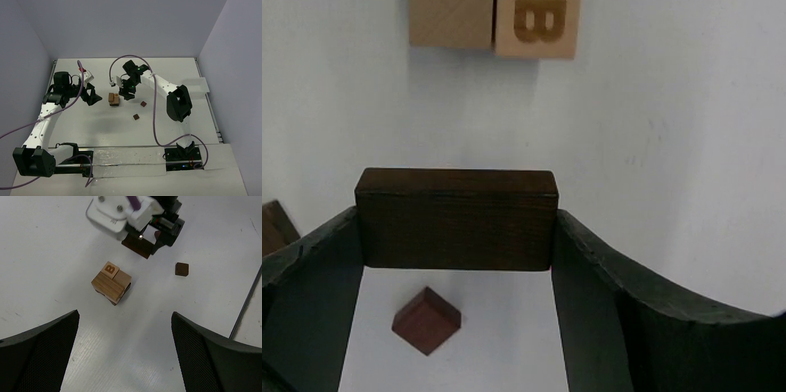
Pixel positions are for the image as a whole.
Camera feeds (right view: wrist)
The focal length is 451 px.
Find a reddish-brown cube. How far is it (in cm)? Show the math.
Pixel: (426, 321)
Endpoints: (407, 342), (446, 302)
Size in the image = √((446 - 407)² + (342 - 302)²) = 56 px
Real size ≈ 3.2 cm
Depth = focal length × real size / size in the image = 451 × 3.2 / 56 = 25.8 cm
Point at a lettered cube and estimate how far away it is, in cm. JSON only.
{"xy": [538, 19], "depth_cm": 16.2}
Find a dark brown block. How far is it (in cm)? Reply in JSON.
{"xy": [456, 219], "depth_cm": 13.2}
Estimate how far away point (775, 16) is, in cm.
21.9
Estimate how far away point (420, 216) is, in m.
0.13
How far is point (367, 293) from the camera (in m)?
0.27
